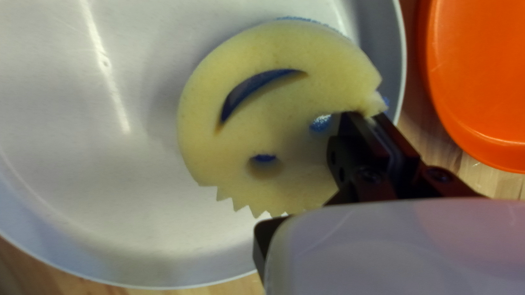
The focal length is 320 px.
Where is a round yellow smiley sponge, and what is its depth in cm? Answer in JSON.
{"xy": [283, 185], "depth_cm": 16.8}
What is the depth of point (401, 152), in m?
0.118
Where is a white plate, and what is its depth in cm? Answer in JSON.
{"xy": [76, 41], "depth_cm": 17.0}
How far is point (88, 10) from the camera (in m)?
0.164
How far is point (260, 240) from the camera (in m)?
0.096
